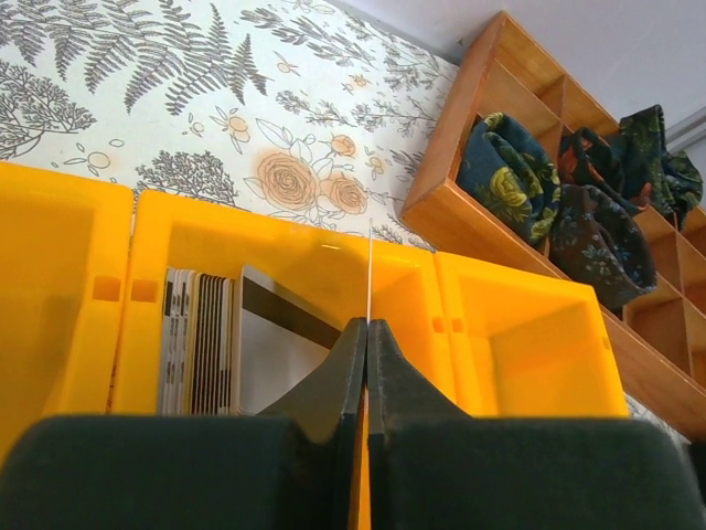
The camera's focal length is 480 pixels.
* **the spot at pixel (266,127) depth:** 0.292 meters
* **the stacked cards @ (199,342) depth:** 0.163 meters
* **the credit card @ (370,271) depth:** 0.190 meters
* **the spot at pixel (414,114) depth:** 0.382 meters
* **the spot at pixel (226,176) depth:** 0.263 meters
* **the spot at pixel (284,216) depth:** 0.272 meters
